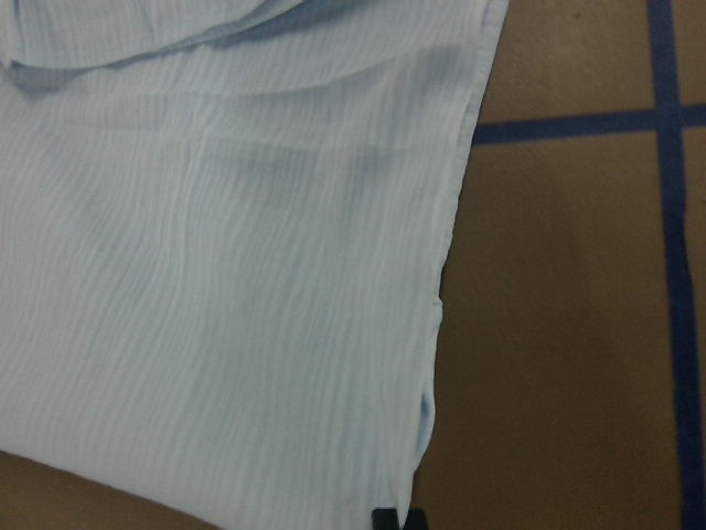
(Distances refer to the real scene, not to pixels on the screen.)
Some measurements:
- line length the spot at <340, 31> to the spot at <256, 237>: 10.6 cm.
- measured depth of the spot at <256, 237>: 24.0 cm.
- shallower of the spot at <110, 32> and the spot at <608, 183>: The spot at <608, 183>.
- the spot at <340, 31> range from camera: 24.4 cm.
